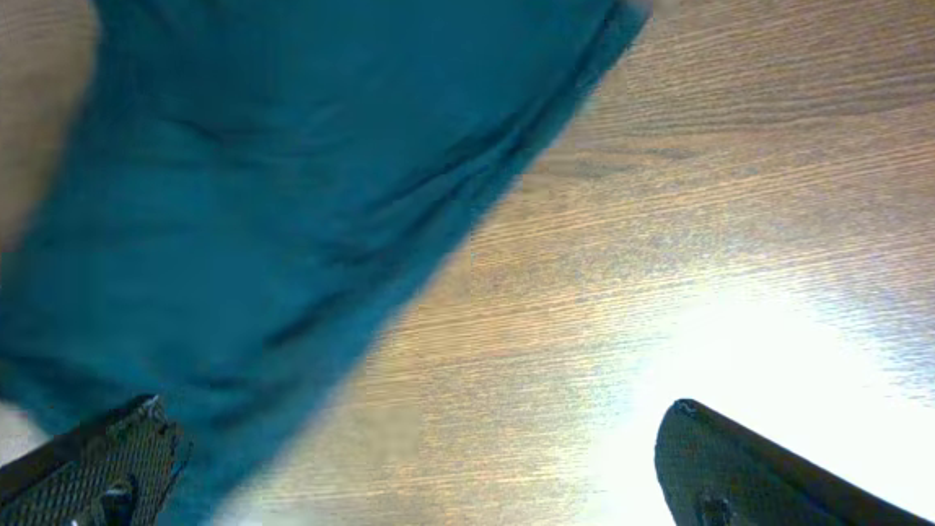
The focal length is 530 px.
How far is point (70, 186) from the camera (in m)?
0.394
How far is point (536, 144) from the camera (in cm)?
33.3
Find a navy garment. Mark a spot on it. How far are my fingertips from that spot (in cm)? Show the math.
Where the fingertips would meet: pixel (412, 425), depth ≈ 9.5 cm
Navy garment: pixel (341, 80), depth ≈ 35.2 cm
Forward = object depth - fingertip depth = 35.2 - 9.5 = 25.7 cm
Right of the fingertips ≈ -4.8 cm
Down from the fingertips ≈ -13.5 cm
Total distance = √(forward² + right² + down²) = √(25.7² + (-4.8)² + (-13.5)²) = 29.4 cm
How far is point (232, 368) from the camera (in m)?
0.375
